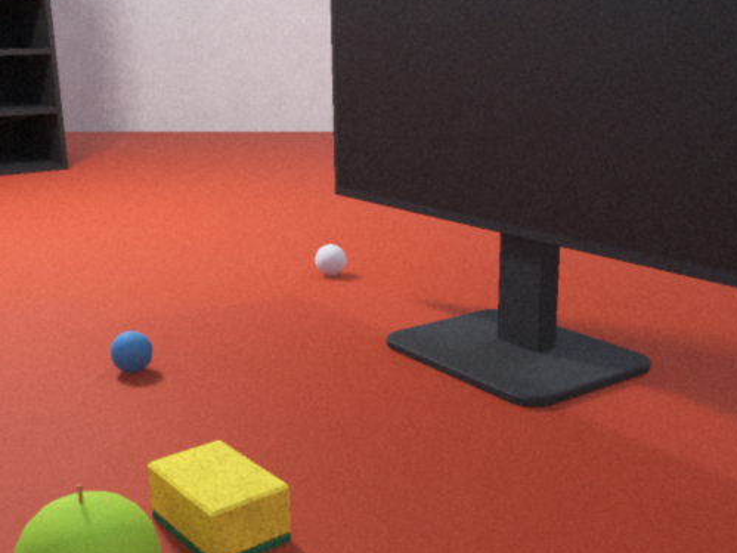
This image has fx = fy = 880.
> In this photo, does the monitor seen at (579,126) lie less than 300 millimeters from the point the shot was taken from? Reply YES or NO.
NO
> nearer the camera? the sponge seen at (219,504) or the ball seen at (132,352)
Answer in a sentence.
Between the sponge seen at (219,504) and the ball seen at (132,352), the one closer to the camera is the sponge.
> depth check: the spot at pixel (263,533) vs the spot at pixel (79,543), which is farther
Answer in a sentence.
Comparing the spot at pixel (263,533) with the spot at pixel (79,543), the object at greater depth is the spot at pixel (263,533).
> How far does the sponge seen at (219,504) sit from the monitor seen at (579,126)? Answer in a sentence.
From the monitor seen at (579,126) to the sponge seen at (219,504) it is 440 millimeters.
